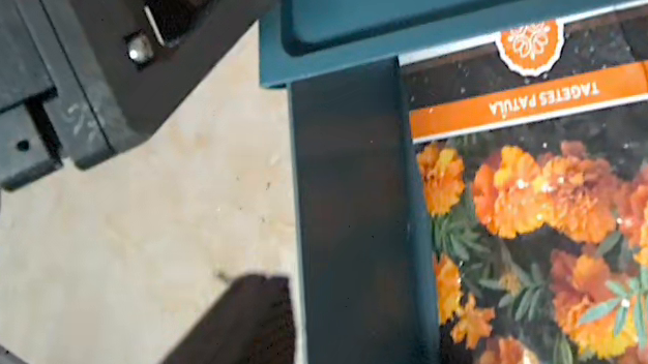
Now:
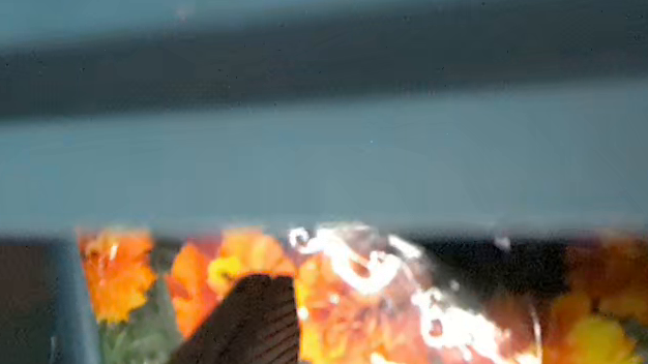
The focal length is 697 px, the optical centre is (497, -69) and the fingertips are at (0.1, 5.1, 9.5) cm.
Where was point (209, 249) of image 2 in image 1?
[495, 165]
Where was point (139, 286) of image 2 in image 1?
[455, 193]
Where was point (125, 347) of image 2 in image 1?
[447, 228]
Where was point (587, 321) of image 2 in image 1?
out of view
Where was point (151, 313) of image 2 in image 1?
[461, 207]
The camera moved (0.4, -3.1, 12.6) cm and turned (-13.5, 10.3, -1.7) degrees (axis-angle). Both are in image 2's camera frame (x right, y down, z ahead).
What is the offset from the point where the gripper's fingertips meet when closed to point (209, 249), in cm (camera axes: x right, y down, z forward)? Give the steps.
Match in image 1: (495, 165)
Lens distortion: small
Without the rotation = (495, 165) rotated by (13.5, -10.3, 1.7) degrees = (367, -7)
Parallax in y = -7 - 249 = -256 px
Pixels from centre = -7 - (-69) = 62 px
Depth = (focal length * move down - pixels from centre * move ahead) / parallax = (697 * (-3.1) - 62 * 12.6) / (-256) = (-2160.7 - 781.2) / (-256) = -2941.9 / (-256) = 11.5 cm
Right of the camera ~ -4.8 cm
Down from the camera ~ 4.9 cm
Offset = (right, down, depth) - fingertips = (-4.8, 4.9, 11.5) - (0.1, 5.1, 9.5) = (-4.9, -0.2, 2.0) cm
If I closed now, would that point be between the fingertips? no
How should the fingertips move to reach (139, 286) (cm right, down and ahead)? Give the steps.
Match in image 1: (455, 193)
Lens distortion: small
Without the rotation = (455, 193) rotated by (13.5, -10.3, 1.7) degrees = (327, 19)
Parallax in y = 19 - 286 = -267 px
Pixels from centre = 19 - (-69) = 88 px
Depth = (focal length * move down - pixels from centre * move ahead) / parallax = (697 * (-3.1) - 88 * 12.6) / (-267) = (-2160.7 - 1108.8) / (-267) = -3269.5 / (-267) = 12.2 cm
Right of the camera ~ -6.3 cm
Down from the camera ~ 5.8 cm
Offset = (right, down, depth) - fingertips = (-6.3, 5.8, 12.2) - (0.1, 5.1, 9.5) = (-6.4, 0.7, 2.7) cm
If I closed now, would that point be between the fingertips? no
